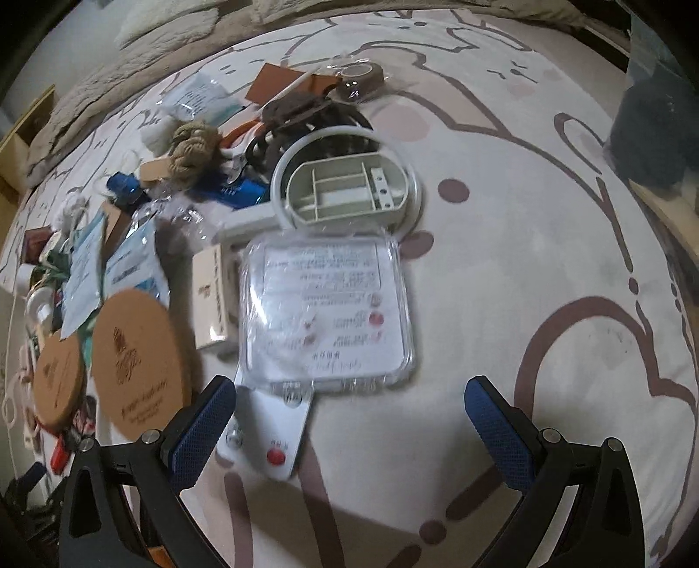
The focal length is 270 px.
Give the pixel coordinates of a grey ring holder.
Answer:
(350,192)

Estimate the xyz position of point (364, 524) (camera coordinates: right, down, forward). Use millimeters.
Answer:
(6, 101, 92)

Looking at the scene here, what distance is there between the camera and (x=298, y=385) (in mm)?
108

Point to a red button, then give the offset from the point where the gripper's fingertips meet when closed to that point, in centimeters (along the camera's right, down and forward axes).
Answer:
(276, 456), offset (-3.5, 3.4, -2.5)

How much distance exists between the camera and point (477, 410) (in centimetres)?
9.4

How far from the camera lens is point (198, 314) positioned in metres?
0.117

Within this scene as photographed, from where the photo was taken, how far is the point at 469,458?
9.7 centimetres

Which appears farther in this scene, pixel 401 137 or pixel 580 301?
pixel 401 137

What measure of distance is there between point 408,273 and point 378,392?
0.059 m

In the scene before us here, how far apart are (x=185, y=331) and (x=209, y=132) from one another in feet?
0.527

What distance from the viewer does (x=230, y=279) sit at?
0.133 m

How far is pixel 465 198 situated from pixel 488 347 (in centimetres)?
8.8

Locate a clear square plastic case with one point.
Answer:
(328, 310)

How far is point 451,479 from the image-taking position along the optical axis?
0.095 m

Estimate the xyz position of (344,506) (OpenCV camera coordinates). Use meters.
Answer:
(-0.003, 0.093, 0.096)

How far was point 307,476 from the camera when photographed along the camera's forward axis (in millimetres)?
104

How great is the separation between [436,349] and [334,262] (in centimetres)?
6.1

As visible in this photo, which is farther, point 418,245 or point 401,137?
point 401,137

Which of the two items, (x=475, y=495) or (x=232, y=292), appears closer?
(x=475, y=495)

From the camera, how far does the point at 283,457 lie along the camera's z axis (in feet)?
0.340
